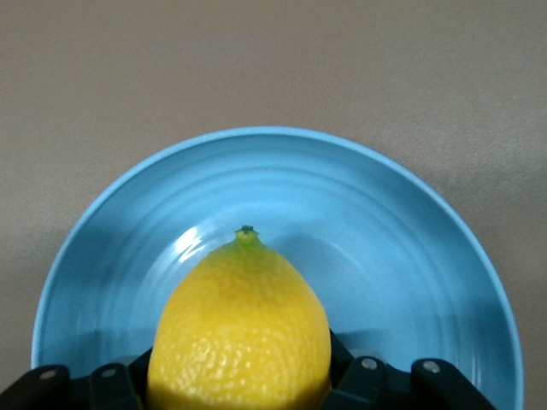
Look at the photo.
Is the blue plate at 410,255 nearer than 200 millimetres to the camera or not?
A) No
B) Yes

B

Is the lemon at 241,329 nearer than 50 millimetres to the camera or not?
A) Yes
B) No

B

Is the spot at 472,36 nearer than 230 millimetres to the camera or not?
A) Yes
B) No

A

